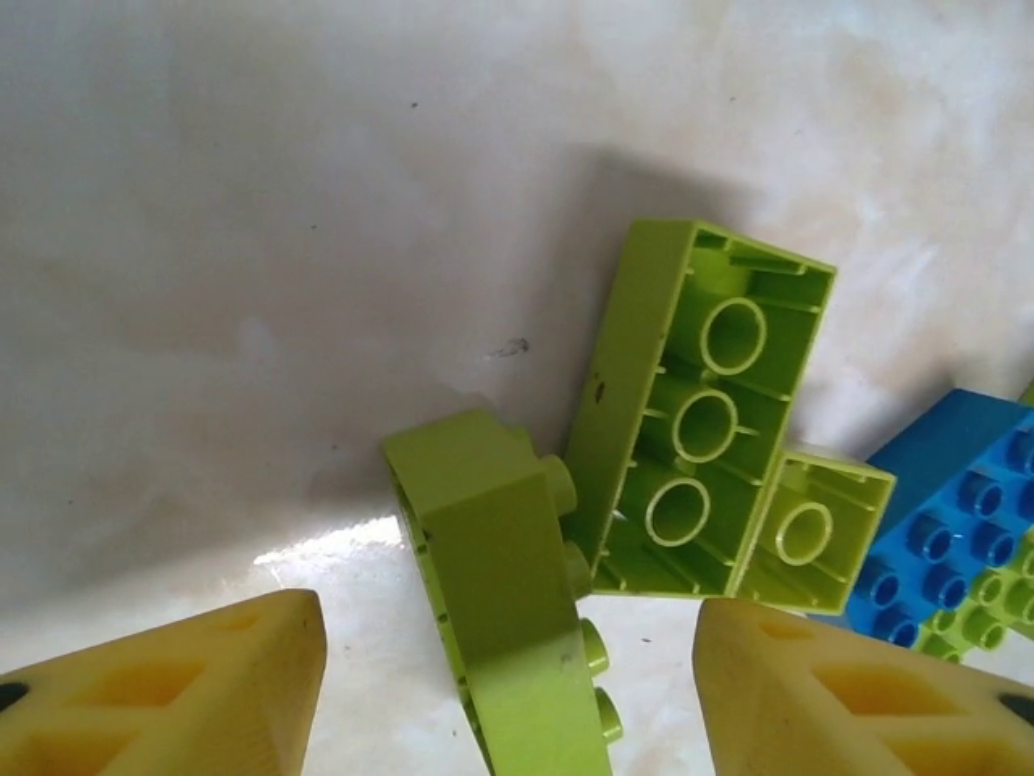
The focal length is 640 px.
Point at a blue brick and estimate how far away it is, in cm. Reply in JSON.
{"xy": [960, 513], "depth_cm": 14.3}
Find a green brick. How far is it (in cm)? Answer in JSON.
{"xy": [713, 316], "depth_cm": 10.4}
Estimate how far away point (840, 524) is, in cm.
13.0
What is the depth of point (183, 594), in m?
0.107
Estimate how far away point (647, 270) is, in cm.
10.9
